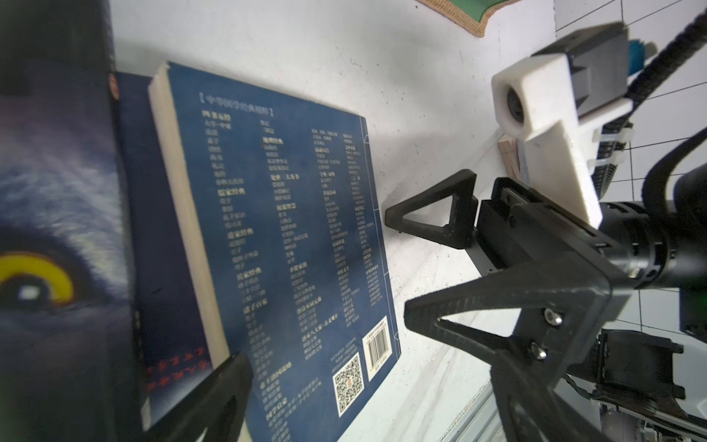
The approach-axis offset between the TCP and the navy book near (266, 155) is 58 mm.
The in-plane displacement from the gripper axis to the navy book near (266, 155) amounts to 48 mm to the left and 61 mm up.
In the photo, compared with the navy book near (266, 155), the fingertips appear lower.
